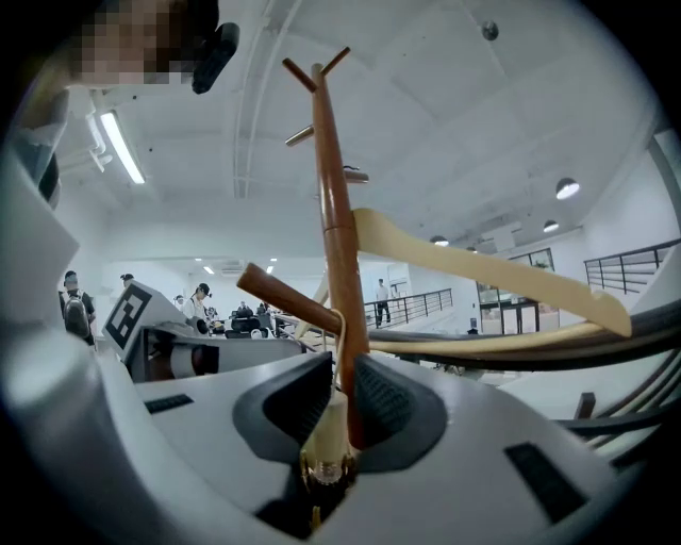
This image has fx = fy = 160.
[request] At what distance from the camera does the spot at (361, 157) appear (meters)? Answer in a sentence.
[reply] The depth of the spot at (361, 157) is 2.53 m.
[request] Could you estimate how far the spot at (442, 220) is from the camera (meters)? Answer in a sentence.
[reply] The spot at (442, 220) sits 4.32 m from the camera.
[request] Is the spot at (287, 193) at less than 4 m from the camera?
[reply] Yep.
